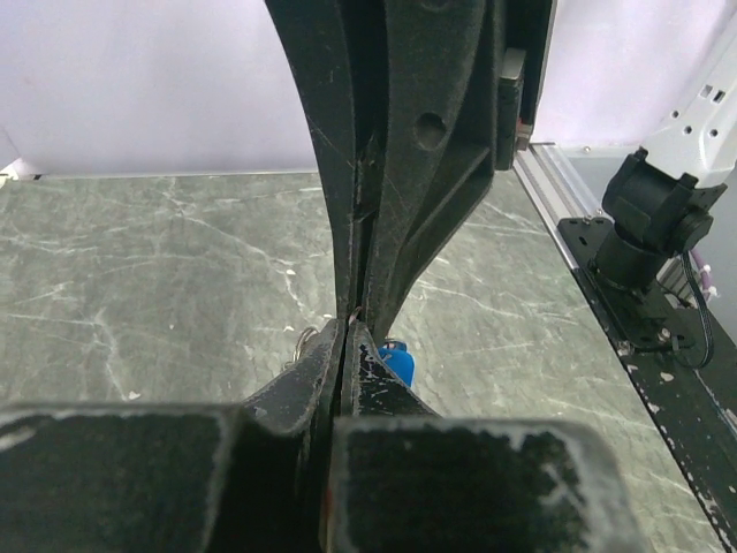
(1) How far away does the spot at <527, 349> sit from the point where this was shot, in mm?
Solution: ~438 mm
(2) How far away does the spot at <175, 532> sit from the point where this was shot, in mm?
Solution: ~30 mm
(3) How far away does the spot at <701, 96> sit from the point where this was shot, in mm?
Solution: ~357 mm
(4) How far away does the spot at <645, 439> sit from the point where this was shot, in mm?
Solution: ~377 mm
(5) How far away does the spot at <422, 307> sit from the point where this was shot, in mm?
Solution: ~471 mm
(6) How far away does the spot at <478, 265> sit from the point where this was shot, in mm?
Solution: ~517 mm
